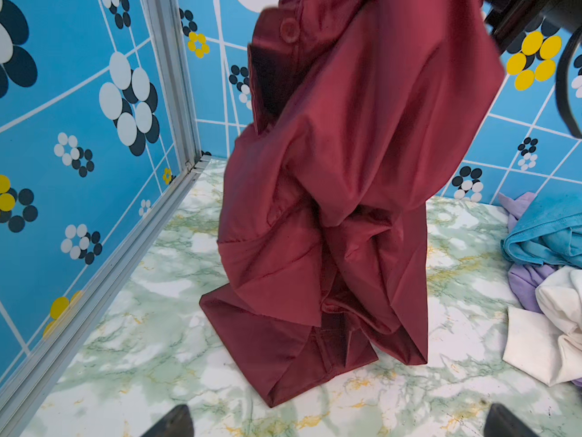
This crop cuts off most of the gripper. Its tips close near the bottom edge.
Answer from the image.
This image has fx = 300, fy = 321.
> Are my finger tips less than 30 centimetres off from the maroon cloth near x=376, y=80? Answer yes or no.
yes
